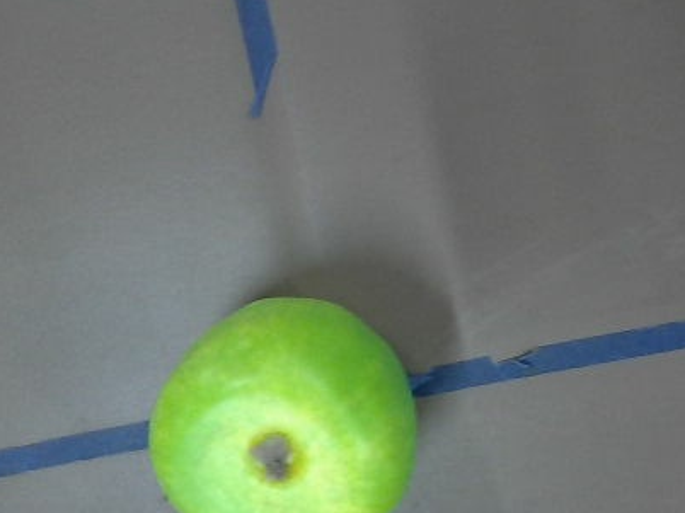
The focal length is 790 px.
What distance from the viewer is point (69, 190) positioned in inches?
10.76

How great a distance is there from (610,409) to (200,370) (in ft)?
0.458

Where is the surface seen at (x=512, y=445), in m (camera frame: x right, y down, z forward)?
(0.059, 0.066, 0.269)

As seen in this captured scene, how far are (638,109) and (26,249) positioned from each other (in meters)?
0.207

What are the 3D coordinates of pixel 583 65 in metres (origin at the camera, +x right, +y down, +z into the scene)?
(0.076, -0.061, 0.251)

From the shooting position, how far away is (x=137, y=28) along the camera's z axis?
264 millimetres

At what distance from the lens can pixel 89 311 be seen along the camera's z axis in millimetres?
278

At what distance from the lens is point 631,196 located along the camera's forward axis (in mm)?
254

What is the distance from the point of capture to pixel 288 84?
0.857 feet

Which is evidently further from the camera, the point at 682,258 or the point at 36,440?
the point at 36,440

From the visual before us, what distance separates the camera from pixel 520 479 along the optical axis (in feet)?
0.886

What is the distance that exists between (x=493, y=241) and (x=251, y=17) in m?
0.105

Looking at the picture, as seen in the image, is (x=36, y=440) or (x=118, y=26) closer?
(x=118, y=26)

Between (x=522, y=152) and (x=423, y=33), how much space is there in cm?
4.9

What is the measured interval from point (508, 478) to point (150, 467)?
127 millimetres

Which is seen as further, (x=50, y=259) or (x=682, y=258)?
(x=50, y=259)

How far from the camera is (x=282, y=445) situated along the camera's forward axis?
21.2 cm

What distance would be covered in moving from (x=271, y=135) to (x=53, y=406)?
12.2 centimetres

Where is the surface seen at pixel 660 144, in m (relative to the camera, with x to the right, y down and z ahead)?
(0.102, -0.036, 0.251)

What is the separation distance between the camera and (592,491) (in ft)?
0.879

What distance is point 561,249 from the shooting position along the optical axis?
259 mm
